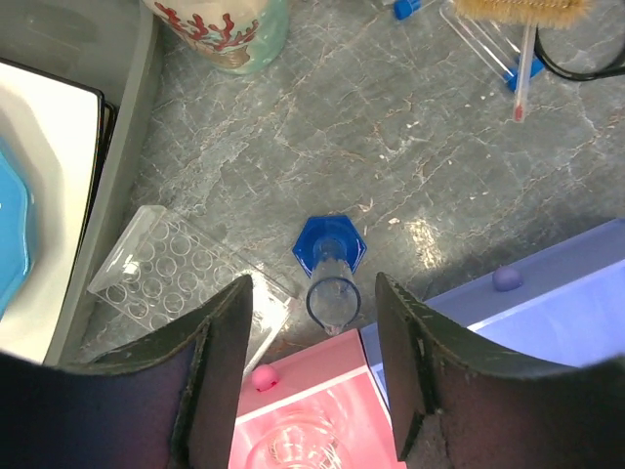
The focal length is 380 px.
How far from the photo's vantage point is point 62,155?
267 millimetres

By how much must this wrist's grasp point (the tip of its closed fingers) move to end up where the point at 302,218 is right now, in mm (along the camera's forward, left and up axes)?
(154, 11, 32)

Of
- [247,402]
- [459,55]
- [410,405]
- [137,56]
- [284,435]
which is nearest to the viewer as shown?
[410,405]

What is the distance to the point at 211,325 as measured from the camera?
0.094 meters

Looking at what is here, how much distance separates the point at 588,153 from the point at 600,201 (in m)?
0.039

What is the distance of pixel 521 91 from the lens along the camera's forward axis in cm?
27.3

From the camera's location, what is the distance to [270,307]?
0.994ft

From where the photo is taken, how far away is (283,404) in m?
0.238

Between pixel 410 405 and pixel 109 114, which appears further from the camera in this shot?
pixel 109 114

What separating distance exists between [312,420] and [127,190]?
23.1 centimetres

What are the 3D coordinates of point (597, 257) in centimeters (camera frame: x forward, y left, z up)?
(24.8, -18.3, -1.4)

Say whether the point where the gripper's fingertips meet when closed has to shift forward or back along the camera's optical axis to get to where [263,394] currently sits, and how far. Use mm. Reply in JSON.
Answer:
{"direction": "forward", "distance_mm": 109}

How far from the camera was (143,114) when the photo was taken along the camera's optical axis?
26.4 cm

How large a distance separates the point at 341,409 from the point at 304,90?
0.257m

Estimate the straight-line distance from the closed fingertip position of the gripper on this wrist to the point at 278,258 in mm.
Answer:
160

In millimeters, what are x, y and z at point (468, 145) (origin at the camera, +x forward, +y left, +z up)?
(297, -117, 71)

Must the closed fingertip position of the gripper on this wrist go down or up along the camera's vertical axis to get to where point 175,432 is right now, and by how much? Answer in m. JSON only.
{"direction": "down", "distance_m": 0.017}

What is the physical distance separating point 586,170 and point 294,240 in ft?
0.774

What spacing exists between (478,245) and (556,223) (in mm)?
64

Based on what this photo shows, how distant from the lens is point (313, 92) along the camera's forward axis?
0.295m

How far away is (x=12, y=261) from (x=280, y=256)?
18.5 cm

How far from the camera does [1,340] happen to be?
0.917 ft

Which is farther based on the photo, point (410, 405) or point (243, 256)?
point (243, 256)

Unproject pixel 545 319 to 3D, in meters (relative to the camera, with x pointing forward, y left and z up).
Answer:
(0.303, -0.182, -0.066)

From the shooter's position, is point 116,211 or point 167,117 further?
point 167,117

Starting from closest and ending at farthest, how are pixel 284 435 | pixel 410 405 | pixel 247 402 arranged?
pixel 410 405 → pixel 247 402 → pixel 284 435

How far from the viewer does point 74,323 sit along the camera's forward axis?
0.851 feet
